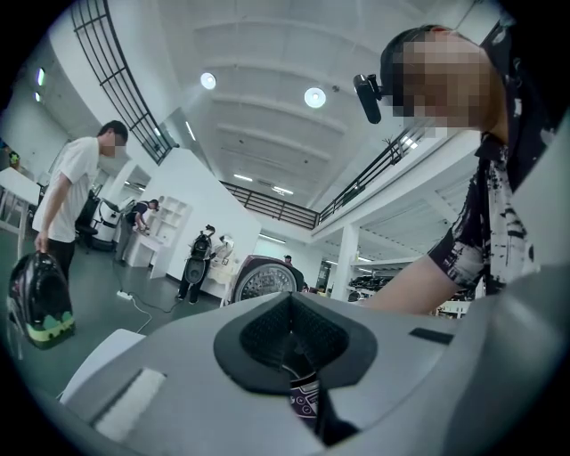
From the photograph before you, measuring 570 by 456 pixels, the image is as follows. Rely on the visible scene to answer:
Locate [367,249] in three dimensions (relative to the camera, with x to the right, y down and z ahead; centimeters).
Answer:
(303.5, 87.8, 455.0)

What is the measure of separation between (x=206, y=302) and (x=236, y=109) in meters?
6.784

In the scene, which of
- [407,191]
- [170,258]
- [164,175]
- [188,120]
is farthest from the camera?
[188,120]

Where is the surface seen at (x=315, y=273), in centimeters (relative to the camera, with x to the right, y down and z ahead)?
(132.6, 212.3, 574.6)

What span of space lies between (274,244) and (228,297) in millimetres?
3261

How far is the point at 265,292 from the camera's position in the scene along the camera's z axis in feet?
1.485

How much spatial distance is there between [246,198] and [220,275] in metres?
3.448

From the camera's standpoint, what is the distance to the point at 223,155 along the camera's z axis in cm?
705.3

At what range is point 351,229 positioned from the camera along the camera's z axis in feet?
8.580

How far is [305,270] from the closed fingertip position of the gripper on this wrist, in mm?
5926

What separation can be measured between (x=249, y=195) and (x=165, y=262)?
371.5 cm

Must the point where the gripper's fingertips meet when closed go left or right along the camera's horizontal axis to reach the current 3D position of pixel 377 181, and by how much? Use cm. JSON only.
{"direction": "right", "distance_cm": 144.7}

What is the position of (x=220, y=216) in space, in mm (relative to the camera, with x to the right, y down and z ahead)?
(-1645, -239, 3190)

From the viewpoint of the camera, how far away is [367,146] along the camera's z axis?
12.866ft

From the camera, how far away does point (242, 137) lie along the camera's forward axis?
5658 mm

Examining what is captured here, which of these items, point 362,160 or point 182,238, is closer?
point 182,238

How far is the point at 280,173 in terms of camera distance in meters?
7.416

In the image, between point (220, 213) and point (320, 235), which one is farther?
point (320, 235)

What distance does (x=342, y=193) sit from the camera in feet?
12.698

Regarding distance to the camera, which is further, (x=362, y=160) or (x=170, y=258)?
(x=362, y=160)

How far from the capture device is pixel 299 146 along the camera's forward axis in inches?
215.61

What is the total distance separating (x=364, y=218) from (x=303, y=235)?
2.848 metres

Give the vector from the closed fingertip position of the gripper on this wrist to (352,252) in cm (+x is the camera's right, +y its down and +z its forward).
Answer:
(128.8, 45.9, 234.8)

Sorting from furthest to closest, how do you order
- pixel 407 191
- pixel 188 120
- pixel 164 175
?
pixel 188 120
pixel 164 175
pixel 407 191

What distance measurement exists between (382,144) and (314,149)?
2.787m

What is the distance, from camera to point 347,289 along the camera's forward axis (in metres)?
2.155

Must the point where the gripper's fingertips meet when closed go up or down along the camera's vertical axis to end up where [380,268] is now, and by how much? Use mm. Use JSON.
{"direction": "down", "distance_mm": 685}
